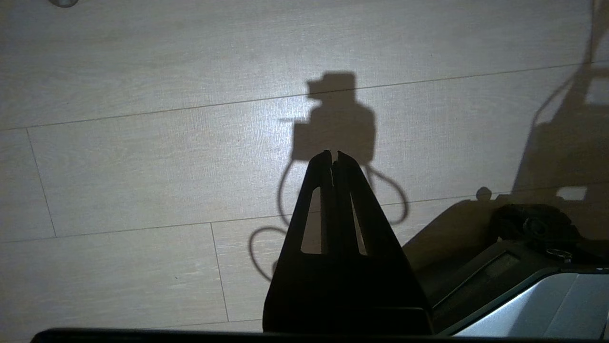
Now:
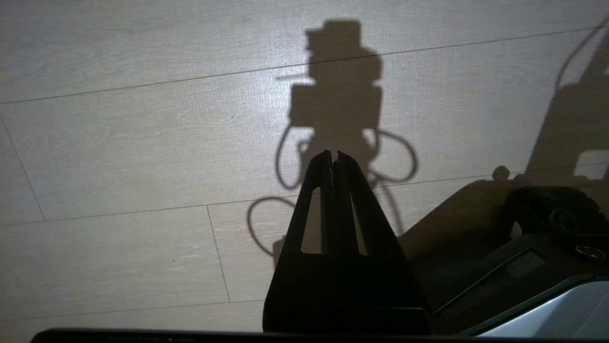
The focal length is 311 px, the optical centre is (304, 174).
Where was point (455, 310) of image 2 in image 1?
[442, 311]
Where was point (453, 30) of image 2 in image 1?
[433, 67]
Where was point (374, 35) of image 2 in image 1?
[364, 71]
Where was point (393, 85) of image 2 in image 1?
[382, 113]
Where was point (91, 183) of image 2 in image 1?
[103, 200]
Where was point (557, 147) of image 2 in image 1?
[533, 170]
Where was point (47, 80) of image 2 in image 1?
[75, 106]
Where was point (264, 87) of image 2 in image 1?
[267, 114]
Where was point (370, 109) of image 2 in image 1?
[363, 134]
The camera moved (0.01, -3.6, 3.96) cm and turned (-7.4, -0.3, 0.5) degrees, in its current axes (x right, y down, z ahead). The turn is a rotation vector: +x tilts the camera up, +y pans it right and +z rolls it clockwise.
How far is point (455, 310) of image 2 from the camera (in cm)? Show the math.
Match in image 1: (442, 311)
Lens distortion: small
With the camera's turn undone = (442, 311) rotated by (7.4, 0.3, -0.5) degrees = (439, 264)
Shift in y = 264 − 310 = -46 px
Pixels from centre = 264 − 174 = 90 px
Depth = (focal length × move down − pixels from centre × move ahead) ÷ shift = (311 × (-3.6) − 90 × 3.96) ÷ (-46) = (-1119.6 − 356.4) ÷ (-46) = -1476 ÷ (-46) = 32.1 cm
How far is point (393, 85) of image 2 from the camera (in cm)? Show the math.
Match in image 1: (382, 113)
Lens distortion: small
With the camera's turn undone = (382, 113) rotated by (7.4, 0.3, -0.5) degrees = (386, 69)
Shift in y = 69 − 85 = -16 px
Pixels from centre = 69 − 174 = -105 px
Depth = (focal length × move down − pixels from centre × move ahead) ÷ shift = (311 × (-3.6) − (-105) × 3.96) ÷ (-16) = (-1119.6 − (-415.8)) ÷ (-16) = -703.8 ÷ (-16) = 44.0 cm
